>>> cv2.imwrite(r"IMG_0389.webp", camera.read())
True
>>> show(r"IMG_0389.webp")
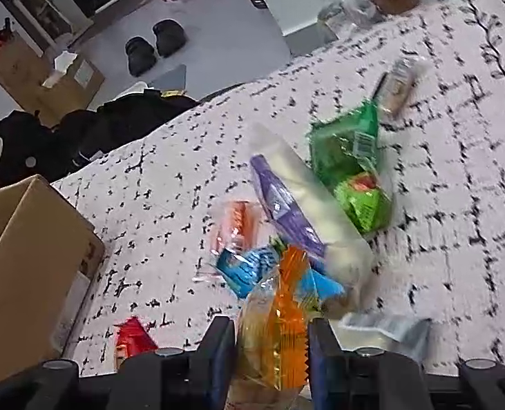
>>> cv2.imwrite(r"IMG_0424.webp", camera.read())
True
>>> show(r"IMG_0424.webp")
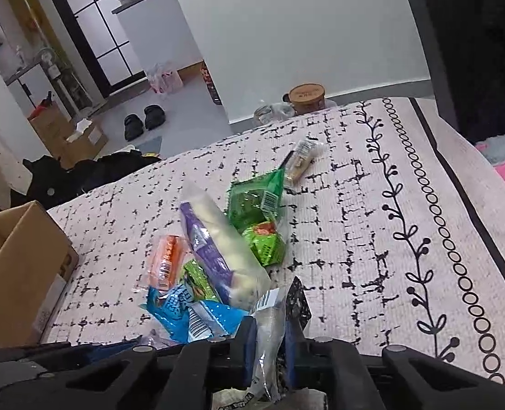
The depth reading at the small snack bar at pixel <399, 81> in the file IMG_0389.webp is 35 centimeters.
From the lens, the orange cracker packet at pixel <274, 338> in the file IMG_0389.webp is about 13 centimeters away.
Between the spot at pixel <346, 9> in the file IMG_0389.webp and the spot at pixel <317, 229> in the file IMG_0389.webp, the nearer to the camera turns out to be the spot at pixel <317, 229> in the file IMG_0389.webp.
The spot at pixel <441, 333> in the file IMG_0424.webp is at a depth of 16 centimeters.
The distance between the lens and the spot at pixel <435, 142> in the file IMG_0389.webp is 32 centimeters.
